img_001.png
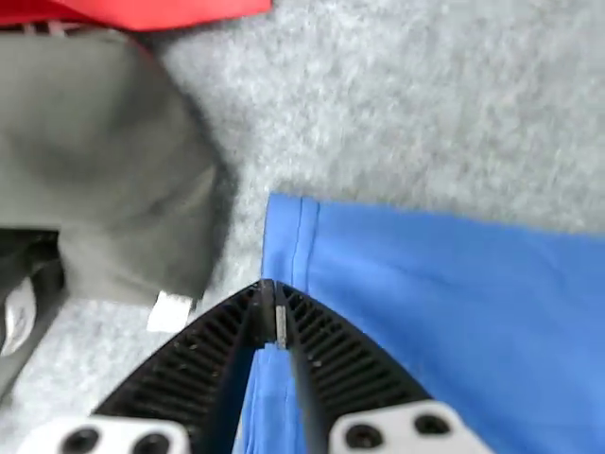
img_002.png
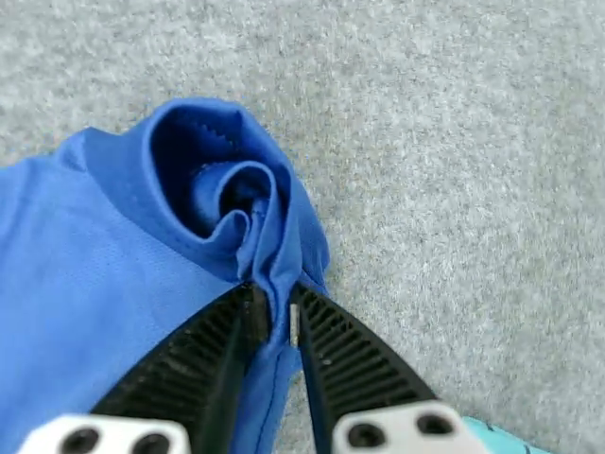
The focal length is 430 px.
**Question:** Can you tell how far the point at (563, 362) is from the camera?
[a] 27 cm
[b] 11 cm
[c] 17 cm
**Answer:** [a] 27 cm

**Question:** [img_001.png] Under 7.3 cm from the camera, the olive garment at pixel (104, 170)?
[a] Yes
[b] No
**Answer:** [b] No

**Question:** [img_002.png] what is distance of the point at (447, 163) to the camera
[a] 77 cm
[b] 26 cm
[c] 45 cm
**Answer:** [b] 26 cm

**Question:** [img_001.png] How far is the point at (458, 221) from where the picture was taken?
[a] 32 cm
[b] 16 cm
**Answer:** [b] 16 cm

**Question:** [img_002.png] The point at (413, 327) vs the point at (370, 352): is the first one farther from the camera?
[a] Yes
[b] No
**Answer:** [a] Yes

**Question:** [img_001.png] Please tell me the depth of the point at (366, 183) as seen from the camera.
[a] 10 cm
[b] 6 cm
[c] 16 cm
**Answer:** [c] 16 cm

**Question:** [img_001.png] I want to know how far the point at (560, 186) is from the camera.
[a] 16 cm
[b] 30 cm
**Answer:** [a] 16 cm

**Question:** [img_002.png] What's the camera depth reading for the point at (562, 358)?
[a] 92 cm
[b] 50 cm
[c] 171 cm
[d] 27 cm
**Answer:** [d] 27 cm

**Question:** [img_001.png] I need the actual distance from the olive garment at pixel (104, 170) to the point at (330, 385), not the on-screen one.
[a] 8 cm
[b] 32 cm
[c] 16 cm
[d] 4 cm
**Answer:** [a] 8 cm

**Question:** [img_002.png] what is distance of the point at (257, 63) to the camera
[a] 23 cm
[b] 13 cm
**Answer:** [a] 23 cm

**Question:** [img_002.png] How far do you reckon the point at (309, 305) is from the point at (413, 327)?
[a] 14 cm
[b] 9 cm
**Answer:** [a] 14 cm

